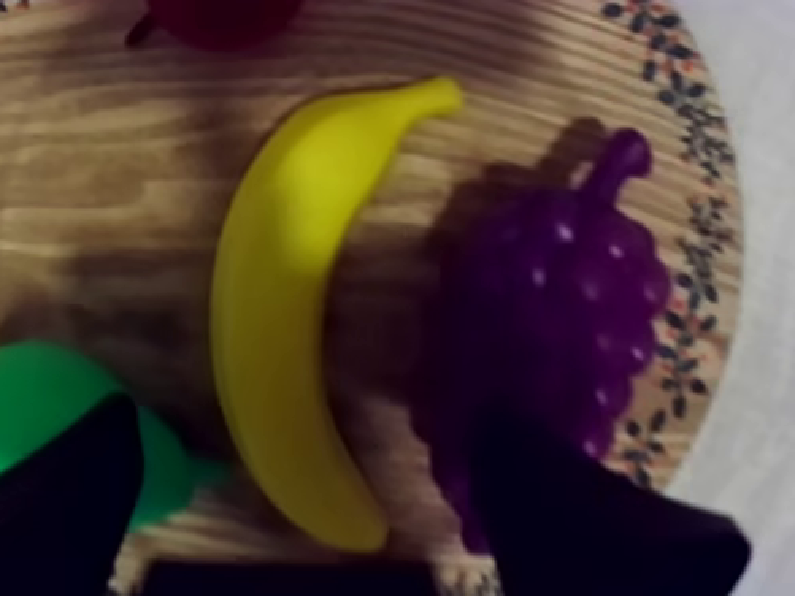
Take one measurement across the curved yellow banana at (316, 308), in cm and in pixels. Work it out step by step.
Physical span ≈ 12.2 cm
Edge pixels: (281, 510), (354, 92)
Apparent span = √((354 − 281)² + (510 − 92)²) = 424 px
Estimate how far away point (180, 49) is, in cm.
17.5
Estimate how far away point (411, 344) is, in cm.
19.4
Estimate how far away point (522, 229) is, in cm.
14.7
